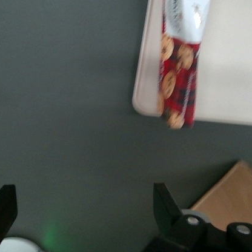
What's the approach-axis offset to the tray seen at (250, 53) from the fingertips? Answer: 28.6 centimeters
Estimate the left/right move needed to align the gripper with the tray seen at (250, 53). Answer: right by 29.0 centimeters
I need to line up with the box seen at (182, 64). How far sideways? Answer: right by 14.4 centimeters
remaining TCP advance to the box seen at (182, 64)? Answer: 22.5 centimeters
